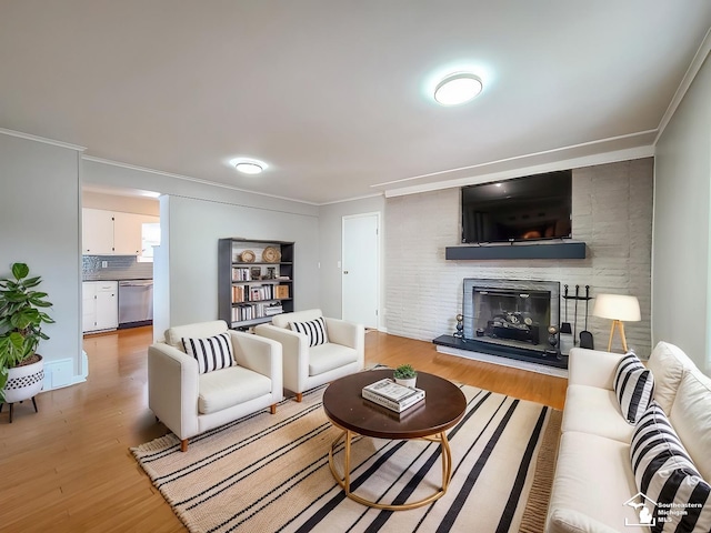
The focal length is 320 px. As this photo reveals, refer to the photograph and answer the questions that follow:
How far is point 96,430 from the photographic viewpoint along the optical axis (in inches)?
94.4

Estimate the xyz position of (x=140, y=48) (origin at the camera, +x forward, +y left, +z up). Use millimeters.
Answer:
(1819, 1237, 1256)

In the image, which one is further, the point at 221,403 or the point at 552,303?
the point at 552,303

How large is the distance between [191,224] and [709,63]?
528cm

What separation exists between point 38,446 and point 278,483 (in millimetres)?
1792

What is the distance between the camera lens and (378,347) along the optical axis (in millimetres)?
4723

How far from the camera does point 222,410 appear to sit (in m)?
2.27

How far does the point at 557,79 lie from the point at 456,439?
2593mm

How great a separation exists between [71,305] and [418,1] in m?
4.13

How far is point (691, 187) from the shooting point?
2.11m

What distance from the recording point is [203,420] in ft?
7.15

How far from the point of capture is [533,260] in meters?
4.10

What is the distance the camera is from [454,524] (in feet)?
5.07

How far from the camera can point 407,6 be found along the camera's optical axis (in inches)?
60.1

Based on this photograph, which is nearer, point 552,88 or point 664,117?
point 552,88

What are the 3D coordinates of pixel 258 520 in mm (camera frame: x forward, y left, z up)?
(1564, 481, -1256)

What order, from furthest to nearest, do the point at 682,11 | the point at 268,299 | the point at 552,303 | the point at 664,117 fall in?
the point at 268,299 → the point at 552,303 → the point at 664,117 → the point at 682,11

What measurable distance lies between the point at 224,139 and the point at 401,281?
134 inches

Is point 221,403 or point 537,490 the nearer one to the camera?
point 537,490

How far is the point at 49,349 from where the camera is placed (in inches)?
126

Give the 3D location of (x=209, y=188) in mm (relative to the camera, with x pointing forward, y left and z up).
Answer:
(4840, 2236, 1199)

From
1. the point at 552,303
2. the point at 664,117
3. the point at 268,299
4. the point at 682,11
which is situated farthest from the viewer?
the point at 268,299

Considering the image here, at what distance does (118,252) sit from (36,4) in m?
5.21
